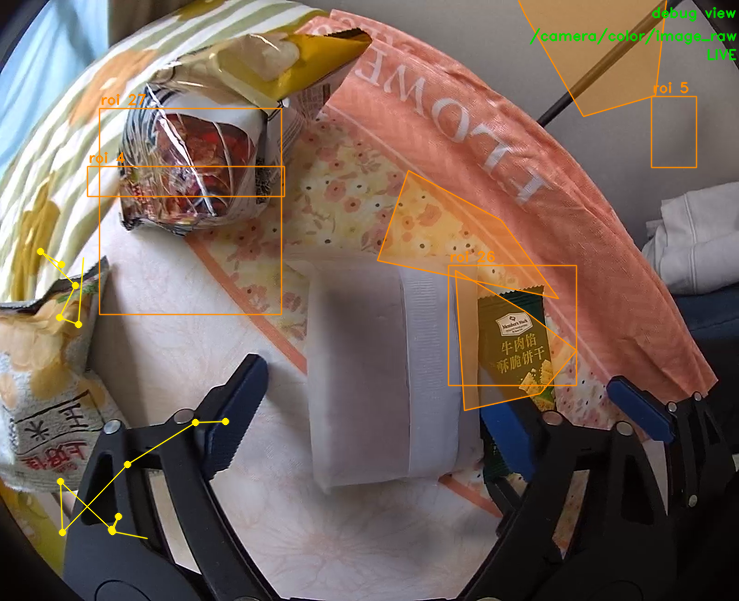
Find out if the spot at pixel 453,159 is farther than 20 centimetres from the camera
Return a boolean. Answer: false
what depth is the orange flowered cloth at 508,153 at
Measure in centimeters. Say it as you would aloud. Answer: eleven centimetres
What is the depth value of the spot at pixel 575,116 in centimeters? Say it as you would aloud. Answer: thirty-six centimetres
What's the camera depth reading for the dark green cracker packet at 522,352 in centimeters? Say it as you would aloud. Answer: eleven centimetres
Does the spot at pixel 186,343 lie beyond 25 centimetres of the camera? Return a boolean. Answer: false
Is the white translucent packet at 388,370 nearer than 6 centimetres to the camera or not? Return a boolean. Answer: false
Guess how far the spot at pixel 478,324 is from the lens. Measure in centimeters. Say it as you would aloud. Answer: ten centimetres
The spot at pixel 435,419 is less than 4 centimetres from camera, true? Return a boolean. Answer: false
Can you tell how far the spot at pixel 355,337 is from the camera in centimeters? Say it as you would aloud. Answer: nine centimetres
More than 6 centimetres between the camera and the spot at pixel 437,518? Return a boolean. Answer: true
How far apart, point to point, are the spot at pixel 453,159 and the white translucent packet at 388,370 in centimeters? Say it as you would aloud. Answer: ten centimetres
